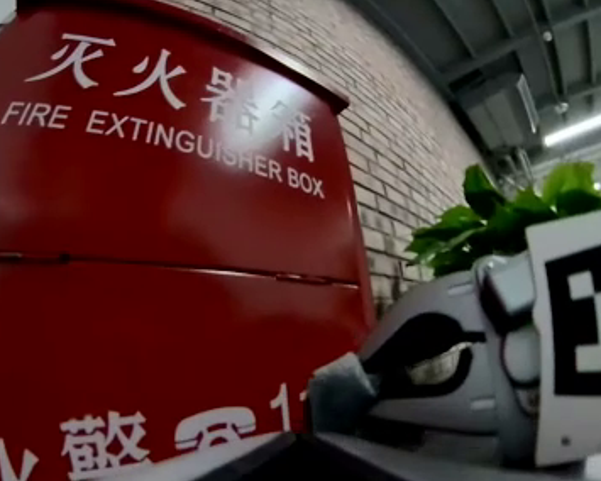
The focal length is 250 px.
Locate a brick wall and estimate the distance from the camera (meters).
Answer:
(412, 132), 1.195 meters

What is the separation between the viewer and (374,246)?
2.067ft

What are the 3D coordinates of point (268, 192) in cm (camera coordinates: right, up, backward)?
(-2.3, 3.6, -19.0)

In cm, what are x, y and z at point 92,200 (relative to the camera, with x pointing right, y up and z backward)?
(-10.5, 2.6, -11.2)

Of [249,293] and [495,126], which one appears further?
[495,126]

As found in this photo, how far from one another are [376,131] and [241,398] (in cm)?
95.6

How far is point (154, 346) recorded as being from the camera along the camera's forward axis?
0.349ft

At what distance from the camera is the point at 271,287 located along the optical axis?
16.3cm

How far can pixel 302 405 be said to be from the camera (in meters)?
0.144

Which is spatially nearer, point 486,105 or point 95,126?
point 95,126

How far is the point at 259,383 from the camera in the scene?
0.133 metres

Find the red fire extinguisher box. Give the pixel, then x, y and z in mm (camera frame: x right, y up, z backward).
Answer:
(124, 285), at (-86, -18, -108)

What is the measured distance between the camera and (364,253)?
244 mm

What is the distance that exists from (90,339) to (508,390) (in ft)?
0.642

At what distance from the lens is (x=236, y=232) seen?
161mm

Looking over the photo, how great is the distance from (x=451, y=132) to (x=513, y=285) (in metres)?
2.444

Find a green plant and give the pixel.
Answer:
[522, 209]

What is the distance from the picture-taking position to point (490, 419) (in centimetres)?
8.8

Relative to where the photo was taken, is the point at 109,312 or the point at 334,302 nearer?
the point at 109,312

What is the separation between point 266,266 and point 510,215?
397 mm
